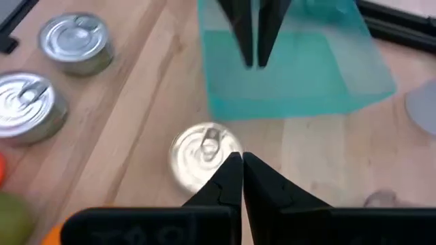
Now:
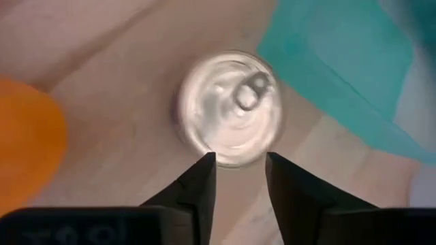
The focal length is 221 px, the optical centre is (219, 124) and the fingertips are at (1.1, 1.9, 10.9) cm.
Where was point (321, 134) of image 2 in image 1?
[292, 132]
